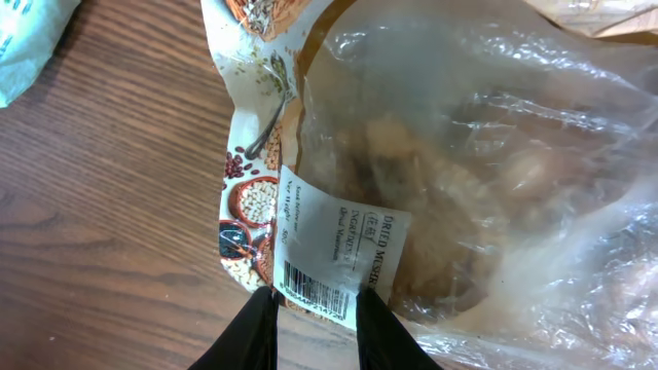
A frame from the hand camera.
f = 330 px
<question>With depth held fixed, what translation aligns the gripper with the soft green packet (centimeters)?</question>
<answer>That's 9.9 centimetres left and 7.5 centimetres up.</answer>
